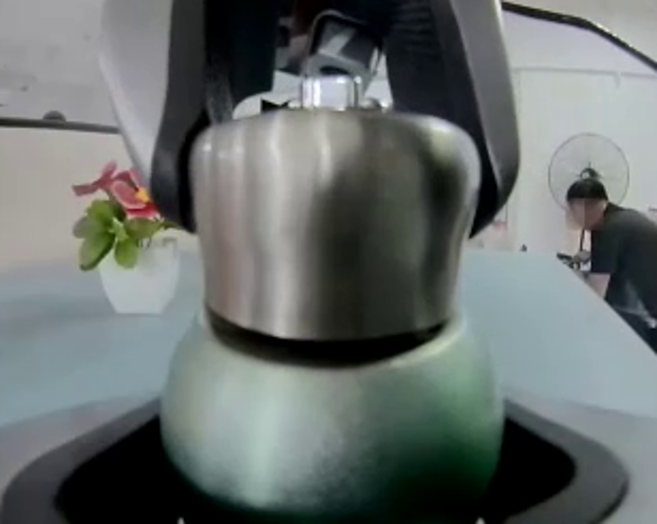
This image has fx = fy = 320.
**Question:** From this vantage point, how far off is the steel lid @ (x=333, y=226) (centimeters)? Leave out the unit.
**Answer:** 5.9

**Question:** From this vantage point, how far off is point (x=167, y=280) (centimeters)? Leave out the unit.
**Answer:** 30.2

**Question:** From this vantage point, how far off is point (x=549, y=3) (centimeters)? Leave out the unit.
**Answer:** 240.8

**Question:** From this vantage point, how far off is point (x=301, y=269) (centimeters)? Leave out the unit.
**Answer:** 6.3

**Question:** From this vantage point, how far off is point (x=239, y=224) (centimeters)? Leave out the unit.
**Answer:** 6.2

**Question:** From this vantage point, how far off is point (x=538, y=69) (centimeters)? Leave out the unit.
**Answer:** 281.1

